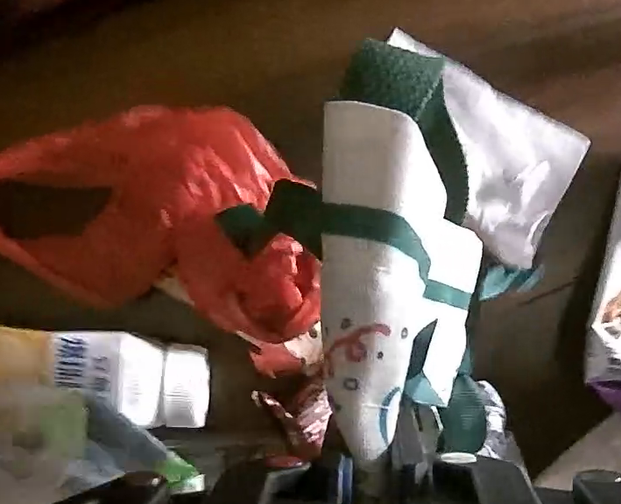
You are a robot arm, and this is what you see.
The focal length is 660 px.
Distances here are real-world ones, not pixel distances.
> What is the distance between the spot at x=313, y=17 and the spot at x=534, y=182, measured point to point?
15.5 centimetres
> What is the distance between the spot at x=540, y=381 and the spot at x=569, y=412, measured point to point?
2.6 centimetres
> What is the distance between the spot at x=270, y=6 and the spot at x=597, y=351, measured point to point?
26.2 centimetres
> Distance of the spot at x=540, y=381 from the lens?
34.2 centimetres
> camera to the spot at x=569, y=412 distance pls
34.2 centimetres
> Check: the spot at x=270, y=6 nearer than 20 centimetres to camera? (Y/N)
N
